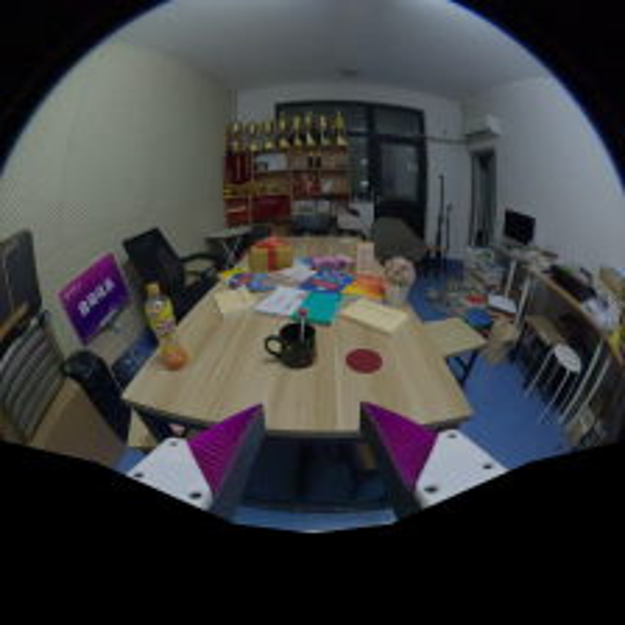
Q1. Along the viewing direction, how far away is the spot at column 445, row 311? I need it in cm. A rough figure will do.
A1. 240

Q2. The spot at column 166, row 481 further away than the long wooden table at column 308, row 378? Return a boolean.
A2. False

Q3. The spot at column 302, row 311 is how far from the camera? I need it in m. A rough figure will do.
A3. 0.62

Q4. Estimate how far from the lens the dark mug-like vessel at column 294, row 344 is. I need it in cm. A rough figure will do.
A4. 54

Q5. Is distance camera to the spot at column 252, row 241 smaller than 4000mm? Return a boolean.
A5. True

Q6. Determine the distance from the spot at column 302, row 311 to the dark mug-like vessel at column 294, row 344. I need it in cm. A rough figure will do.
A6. 11

